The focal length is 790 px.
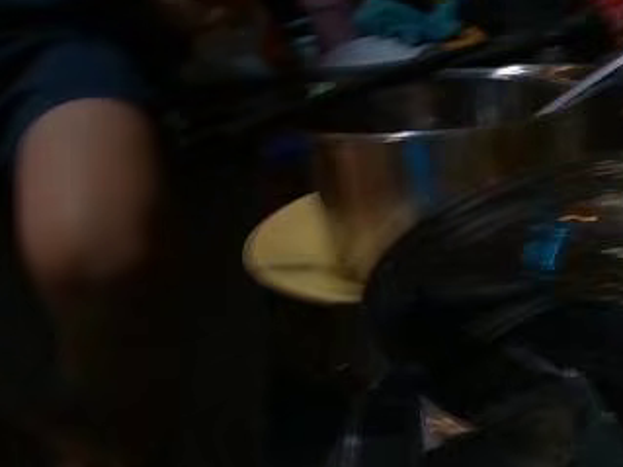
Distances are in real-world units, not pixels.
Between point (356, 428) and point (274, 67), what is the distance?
108.4 centimetres

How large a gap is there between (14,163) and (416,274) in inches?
25.56

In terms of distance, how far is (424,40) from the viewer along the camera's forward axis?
1029mm

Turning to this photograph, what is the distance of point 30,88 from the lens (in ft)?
2.658

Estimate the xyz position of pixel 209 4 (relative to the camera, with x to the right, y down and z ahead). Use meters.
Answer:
(-0.133, -0.307, 1.107)

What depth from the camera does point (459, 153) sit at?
0.310m

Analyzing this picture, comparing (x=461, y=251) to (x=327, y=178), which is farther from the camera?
(x=327, y=178)

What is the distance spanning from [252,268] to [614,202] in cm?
17.5

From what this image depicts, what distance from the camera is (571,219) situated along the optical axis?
0.244 metres

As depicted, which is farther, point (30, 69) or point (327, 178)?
point (30, 69)

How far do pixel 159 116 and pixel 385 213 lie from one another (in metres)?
0.554

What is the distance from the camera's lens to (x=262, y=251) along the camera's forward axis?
1.239ft

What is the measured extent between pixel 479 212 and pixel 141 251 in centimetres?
48.8

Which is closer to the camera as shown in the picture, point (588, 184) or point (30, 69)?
point (588, 184)

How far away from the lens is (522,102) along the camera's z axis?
0.406 meters

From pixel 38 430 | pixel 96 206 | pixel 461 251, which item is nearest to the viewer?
pixel 461 251

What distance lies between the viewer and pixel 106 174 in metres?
0.718

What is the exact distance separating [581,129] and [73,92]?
599mm

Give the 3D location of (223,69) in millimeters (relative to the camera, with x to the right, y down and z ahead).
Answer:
(-113, -218, 1085)

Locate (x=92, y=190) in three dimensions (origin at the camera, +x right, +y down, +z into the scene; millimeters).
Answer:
(-182, -36, 705)

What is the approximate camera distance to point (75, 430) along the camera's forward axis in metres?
0.970

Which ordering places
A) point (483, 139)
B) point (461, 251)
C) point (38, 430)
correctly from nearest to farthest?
point (461, 251)
point (483, 139)
point (38, 430)

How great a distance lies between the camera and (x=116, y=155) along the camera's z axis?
73.9cm
